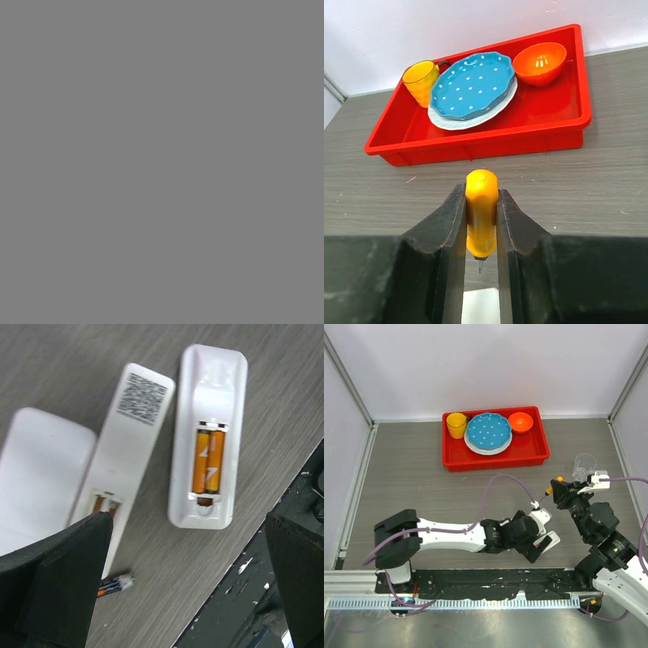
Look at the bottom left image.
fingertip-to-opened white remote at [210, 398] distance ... 89 mm
